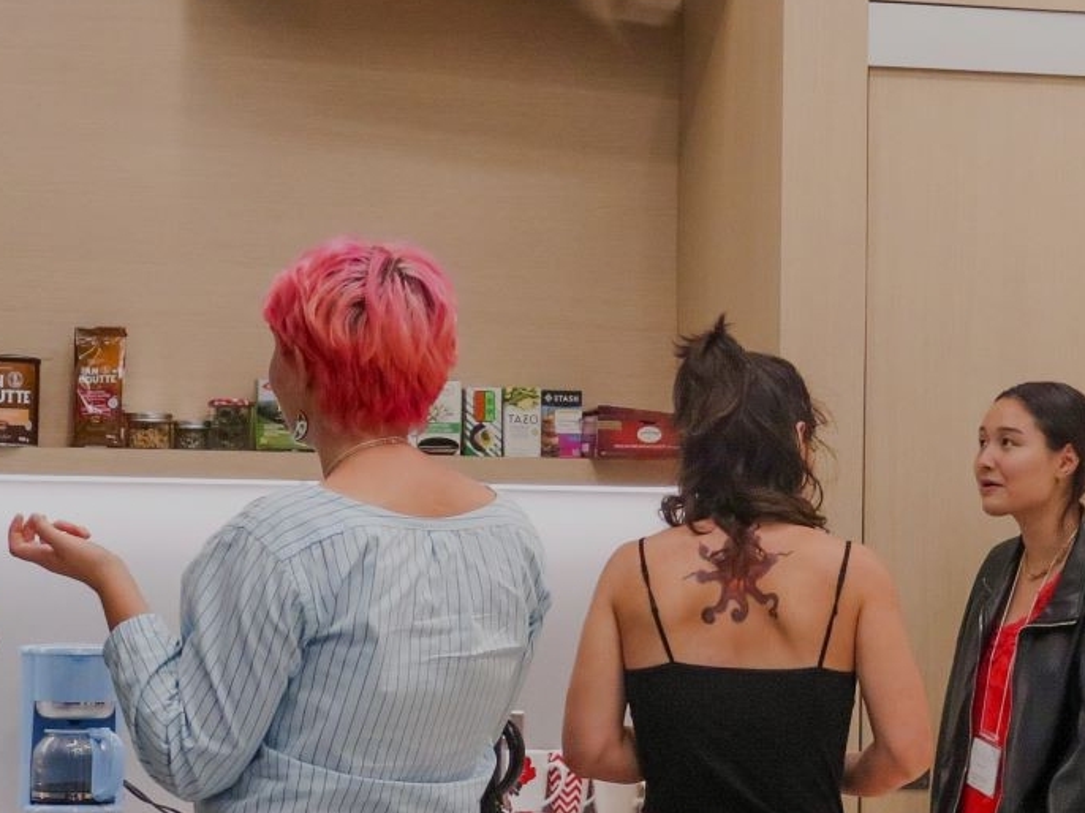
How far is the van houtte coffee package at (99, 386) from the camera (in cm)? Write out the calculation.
Edge pixels: (99, 326), (99, 446)
Actual size: about 23.0 cm
Size in pixels = 446 - 326 = 120 px
Focal length: about 2450 px
Depth = focal length * actual size / size in pixels = 2450 * 23.0 / 120 = 469.6 cm
